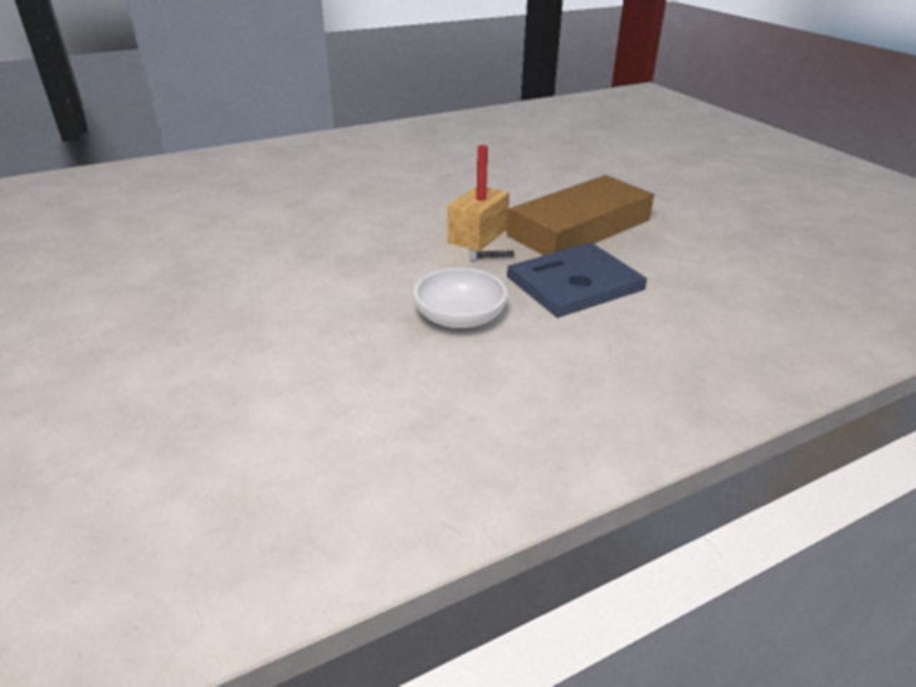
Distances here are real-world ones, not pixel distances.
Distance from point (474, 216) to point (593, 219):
144 mm
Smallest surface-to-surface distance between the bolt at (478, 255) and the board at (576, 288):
27 mm
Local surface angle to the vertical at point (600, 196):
90 degrees
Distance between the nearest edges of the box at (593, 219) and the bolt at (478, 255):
31 mm
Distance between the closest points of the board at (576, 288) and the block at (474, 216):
67 mm
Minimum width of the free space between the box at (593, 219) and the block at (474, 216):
8 mm
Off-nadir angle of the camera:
54 degrees
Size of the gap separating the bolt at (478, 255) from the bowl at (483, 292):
63 mm
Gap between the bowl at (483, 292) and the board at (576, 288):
39 mm
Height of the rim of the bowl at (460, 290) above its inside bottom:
25 mm
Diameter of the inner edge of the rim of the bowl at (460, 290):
87 mm
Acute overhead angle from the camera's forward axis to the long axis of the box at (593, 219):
51 degrees
